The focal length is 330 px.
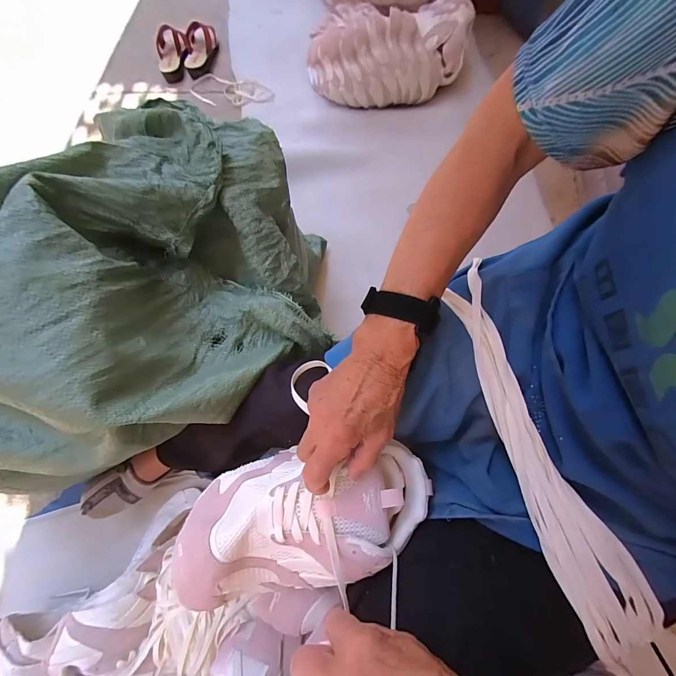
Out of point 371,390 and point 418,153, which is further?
point 418,153

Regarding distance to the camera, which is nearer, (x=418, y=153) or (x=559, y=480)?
(x=559, y=480)

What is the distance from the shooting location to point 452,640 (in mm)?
270

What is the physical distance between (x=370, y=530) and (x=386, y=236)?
78.1cm

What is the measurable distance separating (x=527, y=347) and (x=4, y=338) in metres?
0.475

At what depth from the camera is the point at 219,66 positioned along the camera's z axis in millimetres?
1174

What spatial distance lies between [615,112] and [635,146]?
0.030 meters

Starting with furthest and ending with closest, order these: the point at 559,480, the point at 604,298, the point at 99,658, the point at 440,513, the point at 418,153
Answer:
the point at 418,153 → the point at 99,658 → the point at 440,513 → the point at 559,480 → the point at 604,298

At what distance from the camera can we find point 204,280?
502 millimetres

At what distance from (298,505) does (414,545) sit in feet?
0.421

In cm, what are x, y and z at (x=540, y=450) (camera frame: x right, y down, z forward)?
(18.7, 10.4, 29.9)

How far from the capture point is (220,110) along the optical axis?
3.721ft

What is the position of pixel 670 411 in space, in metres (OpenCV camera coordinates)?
(0.211, 0.047, 0.206)

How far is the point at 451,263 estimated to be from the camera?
10.66 inches

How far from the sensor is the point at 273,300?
46.4cm

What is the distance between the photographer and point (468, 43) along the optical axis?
1045mm

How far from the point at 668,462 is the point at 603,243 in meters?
0.165

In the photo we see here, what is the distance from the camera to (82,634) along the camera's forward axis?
0.432m

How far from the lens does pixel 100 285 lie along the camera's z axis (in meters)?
0.346

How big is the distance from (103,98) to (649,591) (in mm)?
1726

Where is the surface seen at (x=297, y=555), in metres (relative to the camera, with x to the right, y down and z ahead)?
(-0.037, 0.203, 0.303)

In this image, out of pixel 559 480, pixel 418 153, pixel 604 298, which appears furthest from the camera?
pixel 418 153

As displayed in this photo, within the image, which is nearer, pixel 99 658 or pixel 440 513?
pixel 440 513
